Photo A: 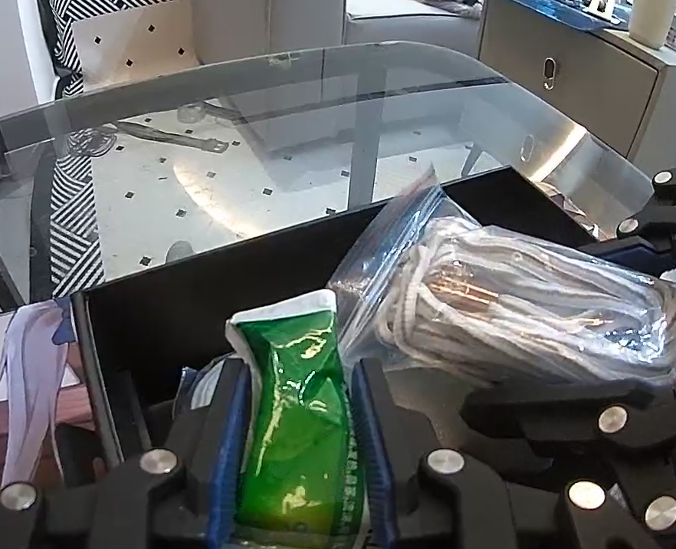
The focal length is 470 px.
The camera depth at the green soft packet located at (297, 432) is 10 cm.
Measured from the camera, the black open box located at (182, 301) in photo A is 15 cm away.
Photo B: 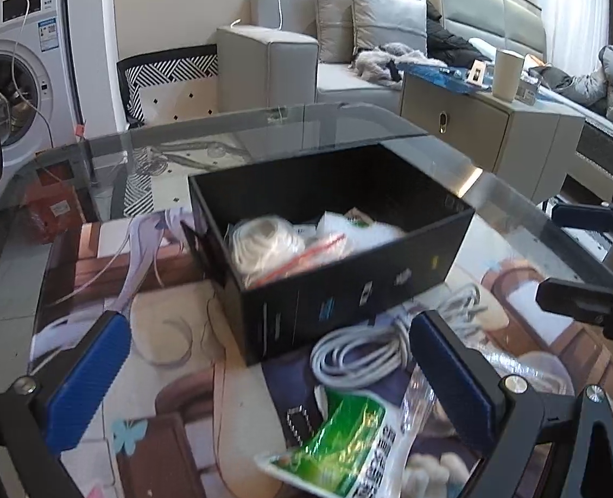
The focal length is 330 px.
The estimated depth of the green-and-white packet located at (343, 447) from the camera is 14 cm.
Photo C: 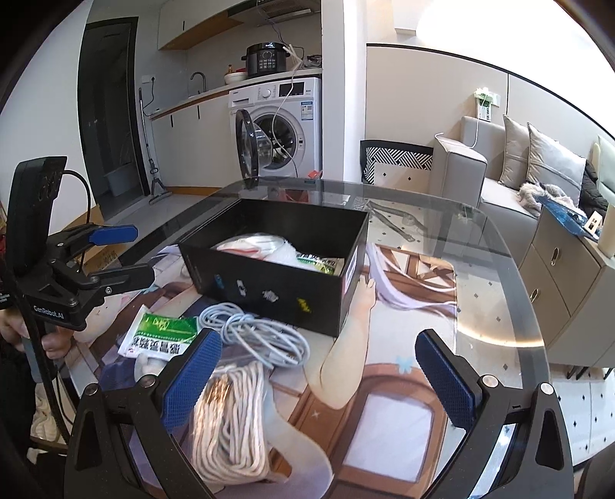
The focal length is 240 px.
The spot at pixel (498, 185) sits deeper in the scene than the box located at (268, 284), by 81 cm.
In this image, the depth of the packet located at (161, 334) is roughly 18 cm.
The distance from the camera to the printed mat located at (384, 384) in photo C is 17 cm.
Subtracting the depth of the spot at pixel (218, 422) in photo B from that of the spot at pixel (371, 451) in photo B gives -3 cm.
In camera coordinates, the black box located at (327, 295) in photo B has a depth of 18 cm.
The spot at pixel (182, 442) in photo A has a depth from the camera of 9 cm.
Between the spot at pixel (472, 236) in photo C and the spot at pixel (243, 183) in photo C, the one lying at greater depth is the spot at pixel (243, 183) in photo C.
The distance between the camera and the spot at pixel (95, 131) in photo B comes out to 100 cm.
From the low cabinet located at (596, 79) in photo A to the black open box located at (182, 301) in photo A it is 79 cm.
